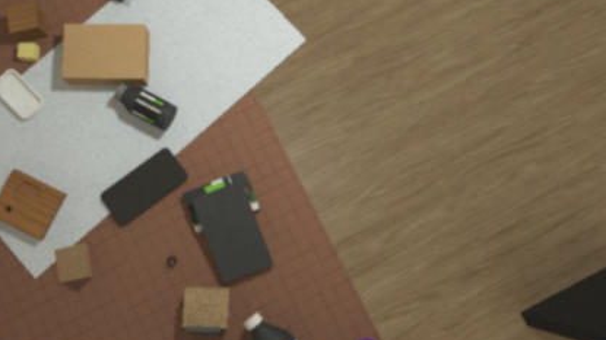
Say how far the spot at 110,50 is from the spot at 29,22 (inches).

around 5.9 inches

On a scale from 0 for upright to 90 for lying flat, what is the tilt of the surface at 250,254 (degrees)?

around 81 deg

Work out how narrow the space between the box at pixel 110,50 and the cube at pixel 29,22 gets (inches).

around 1.8 inches

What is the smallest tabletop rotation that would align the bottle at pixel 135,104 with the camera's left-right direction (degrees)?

around 28 deg

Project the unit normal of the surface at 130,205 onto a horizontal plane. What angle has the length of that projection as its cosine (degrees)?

around 90 deg

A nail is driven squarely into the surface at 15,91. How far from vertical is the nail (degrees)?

around 1 deg

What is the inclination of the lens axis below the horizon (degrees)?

around 81 deg

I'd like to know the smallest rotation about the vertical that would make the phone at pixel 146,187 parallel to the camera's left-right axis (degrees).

around 38 deg

